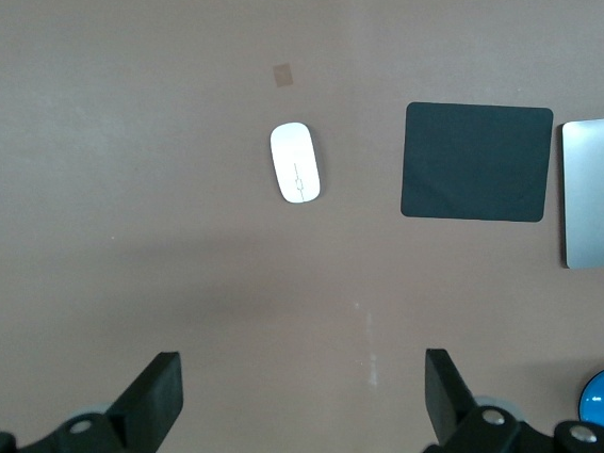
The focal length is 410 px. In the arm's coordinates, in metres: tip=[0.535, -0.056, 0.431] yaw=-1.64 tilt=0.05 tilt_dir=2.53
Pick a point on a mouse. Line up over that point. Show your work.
Mouse: pixel (293, 155)
Where the gripper would land: (333, 204)
Gap right in the picture: about -0.053 m
Gap up in the picture: about 0.072 m
Picture right, in the arm's axes = (cos(yaw), sin(yaw)) = (cos(-1.64), sin(-1.64)) = (-0.069, -0.998)
Picture up, in the arm's axes = (-sin(yaw), cos(yaw)) = (0.998, -0.069)
Move = gap right * picture right + gap up * picture up = -0.053 * (-0.069, -0.998) + 0.072 * (0.998, -0.069) = (0.076, 0.048) m
Goal = tip + move = (0.535, -0.056) + (0.076, 0.048) = (0.611, -0.008) m
Distance to move = sqrt(0.076^2 + 0.048^2) = 0.090 m
Lined up already (within 0.02 m)? 0.090 >= 0.02, so no
